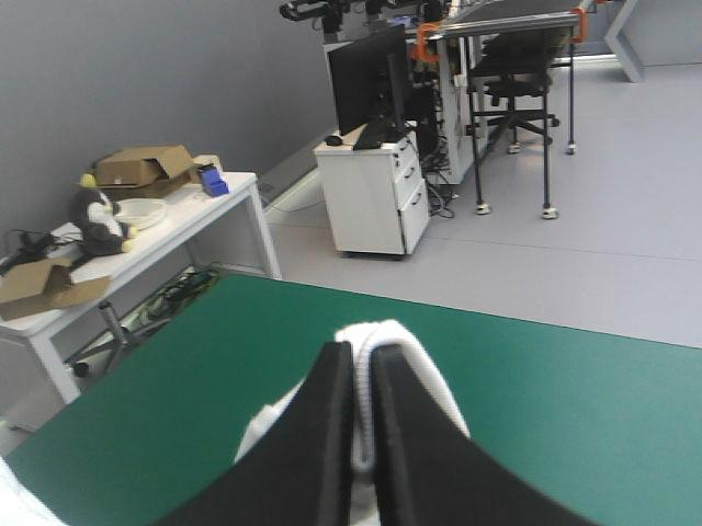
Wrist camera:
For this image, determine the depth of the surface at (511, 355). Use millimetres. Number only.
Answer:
861
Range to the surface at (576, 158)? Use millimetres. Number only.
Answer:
3624
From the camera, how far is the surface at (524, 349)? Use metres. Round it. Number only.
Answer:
0.87
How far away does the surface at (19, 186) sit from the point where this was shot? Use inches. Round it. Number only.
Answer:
88
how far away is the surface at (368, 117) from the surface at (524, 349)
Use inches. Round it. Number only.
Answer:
75
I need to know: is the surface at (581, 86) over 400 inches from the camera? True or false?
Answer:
False
